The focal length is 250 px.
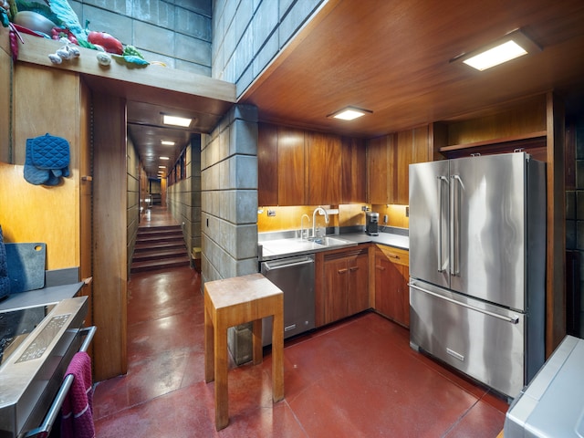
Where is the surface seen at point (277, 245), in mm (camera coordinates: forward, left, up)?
(2910, 167, -317)

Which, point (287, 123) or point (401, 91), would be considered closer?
point (401, 91)

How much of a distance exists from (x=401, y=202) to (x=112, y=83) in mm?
3126

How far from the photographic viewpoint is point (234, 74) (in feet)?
7.66

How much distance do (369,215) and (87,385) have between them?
3.29 m

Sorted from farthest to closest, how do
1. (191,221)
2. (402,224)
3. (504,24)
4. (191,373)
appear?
(191,221)
(402,224)
(191,373)
(504,24)

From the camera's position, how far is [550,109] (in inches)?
75.5

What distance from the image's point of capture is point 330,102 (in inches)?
86.4

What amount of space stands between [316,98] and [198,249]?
3879 millimetres

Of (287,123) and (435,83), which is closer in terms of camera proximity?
(435,83)

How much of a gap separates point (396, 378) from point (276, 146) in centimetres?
251

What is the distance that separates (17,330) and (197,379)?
141 centimetres

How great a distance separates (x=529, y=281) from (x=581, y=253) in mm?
970

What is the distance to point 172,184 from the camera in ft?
38.6

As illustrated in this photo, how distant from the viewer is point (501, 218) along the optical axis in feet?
6.04

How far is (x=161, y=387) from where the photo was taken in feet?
6.55

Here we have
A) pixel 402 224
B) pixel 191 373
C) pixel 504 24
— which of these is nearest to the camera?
pixel 504 24

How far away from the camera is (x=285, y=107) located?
230 centimetres

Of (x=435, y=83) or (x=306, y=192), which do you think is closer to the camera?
(x=435, y=83)

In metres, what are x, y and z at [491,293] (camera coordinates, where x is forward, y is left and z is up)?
(1.91, -1.54, -0.57)

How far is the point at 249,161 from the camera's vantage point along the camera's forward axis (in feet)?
7.50

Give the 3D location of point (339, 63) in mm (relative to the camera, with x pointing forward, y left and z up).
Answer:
(1528, -296, 962)

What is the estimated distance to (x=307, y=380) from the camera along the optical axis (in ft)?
6.79
